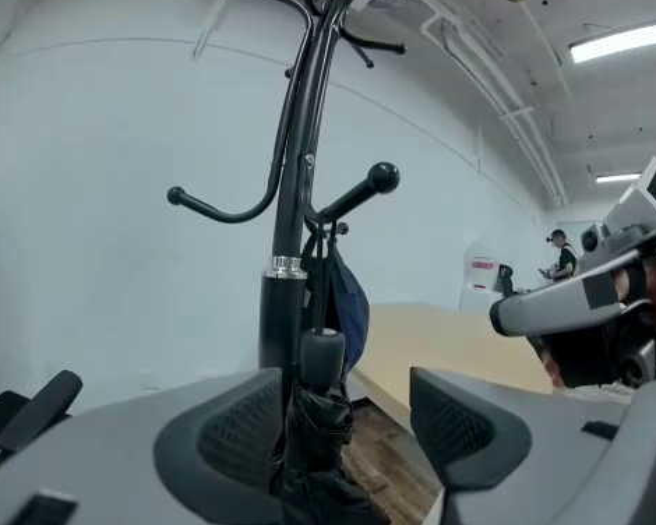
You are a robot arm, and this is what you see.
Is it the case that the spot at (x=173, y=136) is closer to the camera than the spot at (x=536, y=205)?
Yes
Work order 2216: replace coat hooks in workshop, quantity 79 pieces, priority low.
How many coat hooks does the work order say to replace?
79 pieces
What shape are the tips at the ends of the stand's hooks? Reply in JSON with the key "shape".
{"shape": "round ball"}
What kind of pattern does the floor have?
Brown wood grain
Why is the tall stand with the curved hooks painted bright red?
The stand with the curved hooks is black, not red.
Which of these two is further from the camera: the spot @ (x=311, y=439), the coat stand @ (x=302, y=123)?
The coat stand
